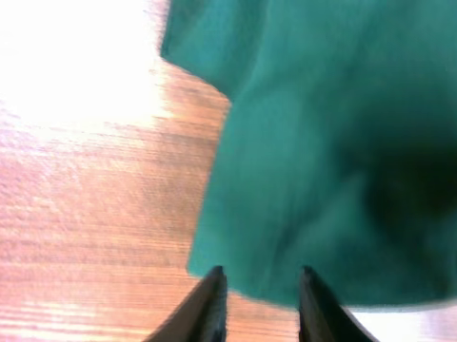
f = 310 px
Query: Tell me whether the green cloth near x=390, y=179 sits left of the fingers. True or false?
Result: False.
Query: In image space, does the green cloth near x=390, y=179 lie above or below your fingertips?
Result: In the photo, the green cloth near x=390, y=179 is above the fingertips.
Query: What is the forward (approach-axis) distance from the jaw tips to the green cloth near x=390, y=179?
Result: Roughly 80 mm ahead of the tips.
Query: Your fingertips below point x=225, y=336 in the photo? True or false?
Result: False.
